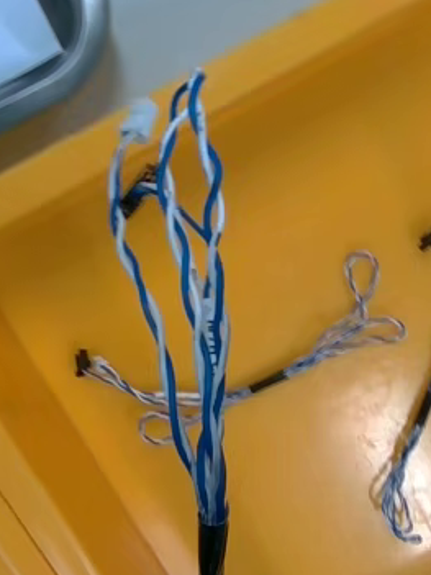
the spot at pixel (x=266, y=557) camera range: 34 cm.
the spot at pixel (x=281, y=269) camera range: 31 cm.
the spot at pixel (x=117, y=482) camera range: 32 cm.
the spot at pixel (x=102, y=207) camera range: 30 cm.
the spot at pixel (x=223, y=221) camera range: 30 cm.
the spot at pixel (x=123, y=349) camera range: 31 cm.
